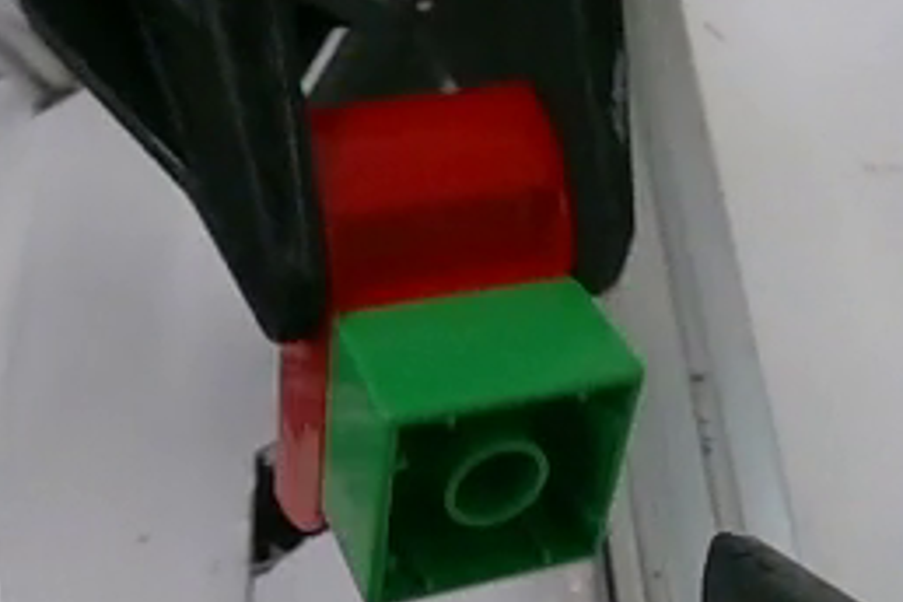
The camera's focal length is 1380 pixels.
The real-world width of the small bright green plastic brick at (481, 404) is close to 4 cm.
